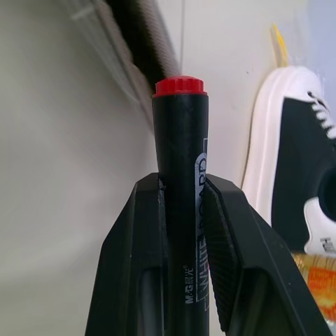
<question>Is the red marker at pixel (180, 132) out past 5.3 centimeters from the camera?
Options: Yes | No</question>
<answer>Yes</answer>
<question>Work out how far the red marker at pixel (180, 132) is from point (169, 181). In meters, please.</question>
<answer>0.016 meters.</answer>
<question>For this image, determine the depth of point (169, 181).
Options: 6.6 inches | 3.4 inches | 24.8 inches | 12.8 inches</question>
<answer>3.4 inches</answer>
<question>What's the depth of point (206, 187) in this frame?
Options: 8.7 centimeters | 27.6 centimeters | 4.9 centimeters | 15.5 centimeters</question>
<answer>8.7 centimeters</answer>
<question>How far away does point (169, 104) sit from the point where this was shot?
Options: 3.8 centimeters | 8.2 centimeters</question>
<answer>8.2 centimeters</answer>
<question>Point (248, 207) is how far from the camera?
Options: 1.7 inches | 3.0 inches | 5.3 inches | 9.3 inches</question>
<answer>3.0 inches</answer>
